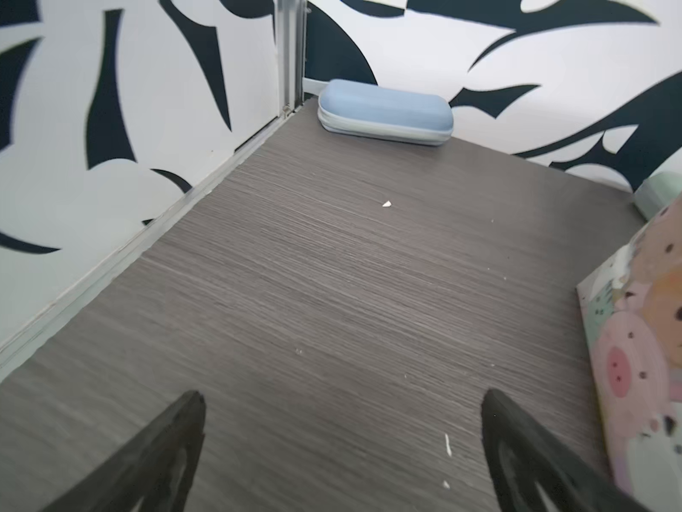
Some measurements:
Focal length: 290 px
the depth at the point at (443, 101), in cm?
37.8 centimetres.

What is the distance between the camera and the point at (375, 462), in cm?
16.0 centimetres.

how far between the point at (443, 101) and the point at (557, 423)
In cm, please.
35.1 centimetres.

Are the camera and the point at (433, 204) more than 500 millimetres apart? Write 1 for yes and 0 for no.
0

